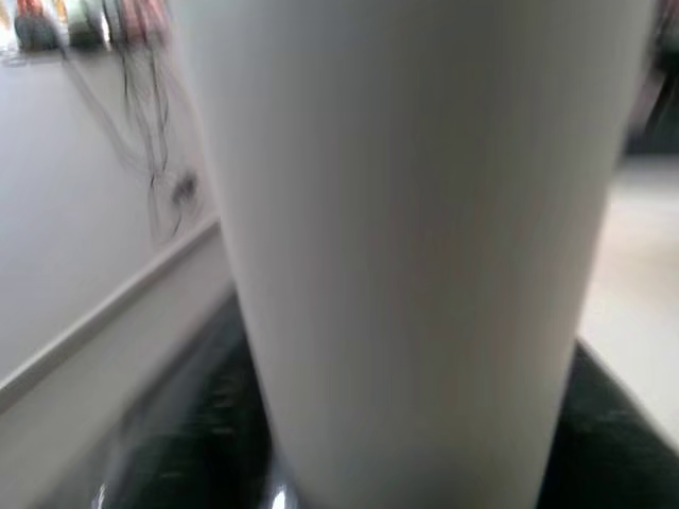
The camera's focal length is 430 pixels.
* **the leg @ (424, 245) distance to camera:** 0.050m
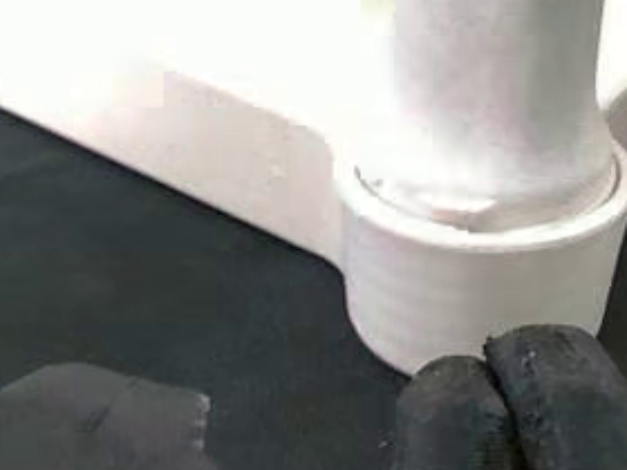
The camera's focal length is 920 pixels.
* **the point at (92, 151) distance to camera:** 0.241m
